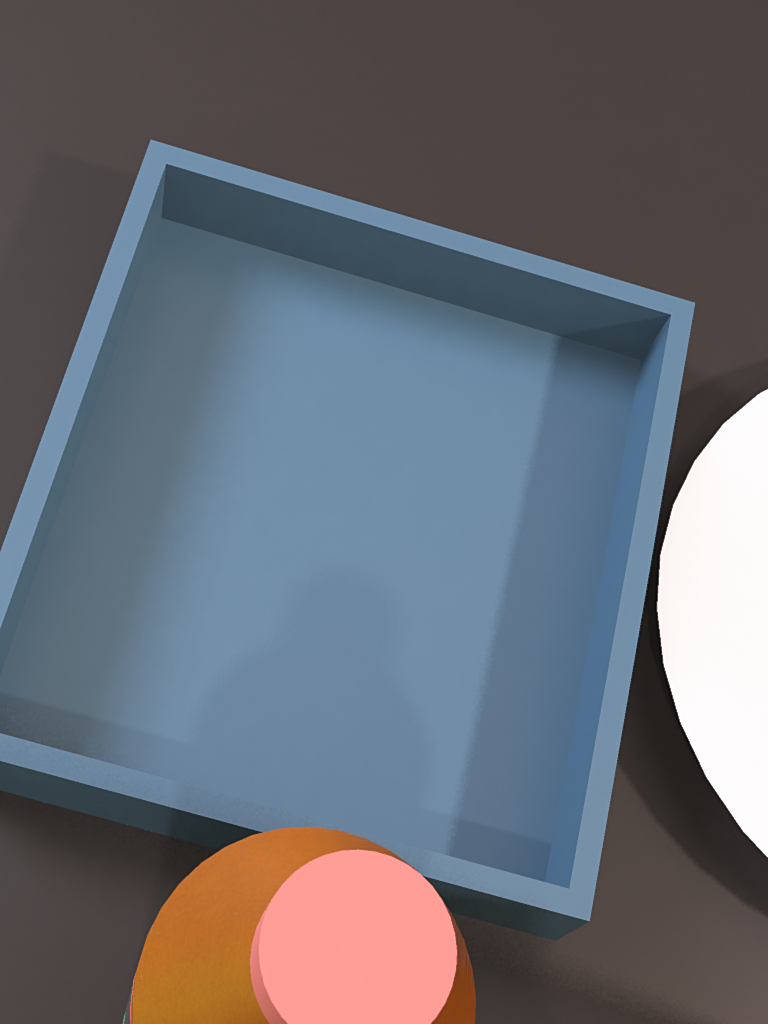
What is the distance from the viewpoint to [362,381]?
49.3cm

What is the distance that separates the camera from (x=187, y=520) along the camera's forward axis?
1.525 ft

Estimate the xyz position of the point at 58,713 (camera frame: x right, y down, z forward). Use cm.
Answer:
(-8.8, 5.4, 43.6)

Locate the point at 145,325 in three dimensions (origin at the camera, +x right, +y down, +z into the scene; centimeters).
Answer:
(-7.2, -5.6, 48.7)

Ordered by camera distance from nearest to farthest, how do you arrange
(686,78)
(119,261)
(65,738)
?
(65,738), (119,261), (686,78)

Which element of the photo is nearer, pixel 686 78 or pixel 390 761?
pixel 390 761

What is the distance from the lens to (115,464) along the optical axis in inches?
18.41

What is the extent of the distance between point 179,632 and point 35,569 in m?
0.043

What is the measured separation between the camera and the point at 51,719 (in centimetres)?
43.5

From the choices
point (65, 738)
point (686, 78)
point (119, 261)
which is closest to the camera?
point (65, 738)

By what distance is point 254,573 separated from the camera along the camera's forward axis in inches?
18.18

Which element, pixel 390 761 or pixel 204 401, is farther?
pixel 204 401

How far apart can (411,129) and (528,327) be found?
0.082 meters

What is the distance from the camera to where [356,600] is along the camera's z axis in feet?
1.522

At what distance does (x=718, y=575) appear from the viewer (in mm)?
477

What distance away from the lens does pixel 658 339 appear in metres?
0.496

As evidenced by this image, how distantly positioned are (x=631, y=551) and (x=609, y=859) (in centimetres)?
8.6

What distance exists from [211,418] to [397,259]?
0.249ft

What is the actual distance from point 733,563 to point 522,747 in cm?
8.6

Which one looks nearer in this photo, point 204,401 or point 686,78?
point 204,401

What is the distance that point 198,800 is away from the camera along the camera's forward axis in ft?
1.327

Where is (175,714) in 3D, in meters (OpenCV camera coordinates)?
(-0.057, 0.055, 0.441)
